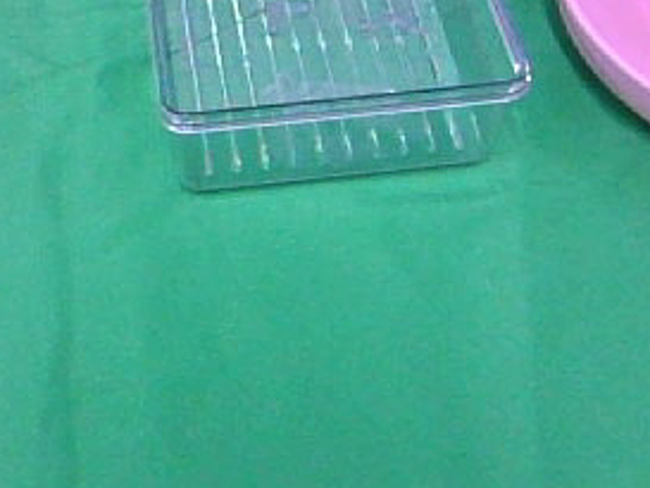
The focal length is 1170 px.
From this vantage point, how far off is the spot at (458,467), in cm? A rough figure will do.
39cm
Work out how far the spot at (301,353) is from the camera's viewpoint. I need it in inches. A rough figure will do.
16in
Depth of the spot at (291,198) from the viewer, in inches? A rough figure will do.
17in
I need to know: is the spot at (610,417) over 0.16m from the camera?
yes
